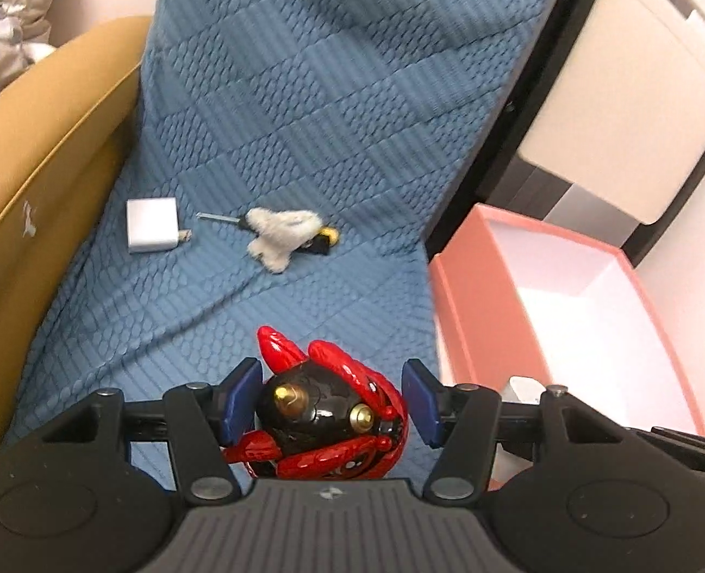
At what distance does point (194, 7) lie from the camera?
29.5cm

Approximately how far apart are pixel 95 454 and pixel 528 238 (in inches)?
21.14

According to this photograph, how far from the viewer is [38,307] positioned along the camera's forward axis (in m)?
0.273

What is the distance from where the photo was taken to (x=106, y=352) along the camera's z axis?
31.4cm

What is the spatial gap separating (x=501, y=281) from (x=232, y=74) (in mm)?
344

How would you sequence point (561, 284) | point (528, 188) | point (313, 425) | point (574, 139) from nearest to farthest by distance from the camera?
point (313, 425) < point (574, 139) < point (561, 284) < point (528, 188)

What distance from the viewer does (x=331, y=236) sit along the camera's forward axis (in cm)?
49.1

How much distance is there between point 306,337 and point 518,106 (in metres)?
0.345

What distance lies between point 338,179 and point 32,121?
12.88 inches

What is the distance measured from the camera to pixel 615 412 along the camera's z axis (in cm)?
50.4

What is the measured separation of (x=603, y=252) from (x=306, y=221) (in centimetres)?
45.8

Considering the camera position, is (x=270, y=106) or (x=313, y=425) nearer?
(x=313, y=425)

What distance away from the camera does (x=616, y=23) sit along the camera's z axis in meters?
0.297

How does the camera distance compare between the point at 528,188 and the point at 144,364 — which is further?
the point at 528,188

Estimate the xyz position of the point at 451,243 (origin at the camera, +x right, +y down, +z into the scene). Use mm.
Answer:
(123, -52, 491)

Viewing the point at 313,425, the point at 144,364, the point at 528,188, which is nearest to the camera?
the point at 313,425

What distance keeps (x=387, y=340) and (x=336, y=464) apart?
333 mm

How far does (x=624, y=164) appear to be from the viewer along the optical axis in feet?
1.411

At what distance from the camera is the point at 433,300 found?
1.654 ft

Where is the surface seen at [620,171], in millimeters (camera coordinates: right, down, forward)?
(359, -148, 439)

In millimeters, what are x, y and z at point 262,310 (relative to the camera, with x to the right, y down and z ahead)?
(-92, 25, 413)

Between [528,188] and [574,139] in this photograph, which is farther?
[528,188]

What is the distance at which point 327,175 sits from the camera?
1.467 feet
